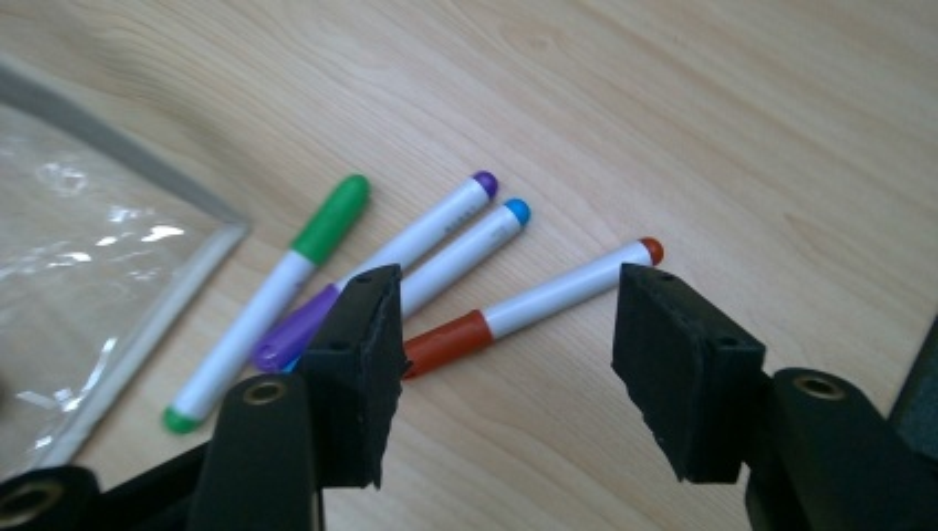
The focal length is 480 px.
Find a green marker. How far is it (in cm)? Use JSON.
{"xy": [315, 244], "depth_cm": 21.4}
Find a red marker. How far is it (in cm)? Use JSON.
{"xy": [470, 332], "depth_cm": 20.7}
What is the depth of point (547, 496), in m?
0.201
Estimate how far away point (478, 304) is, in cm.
22.3
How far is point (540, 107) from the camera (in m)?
0.253
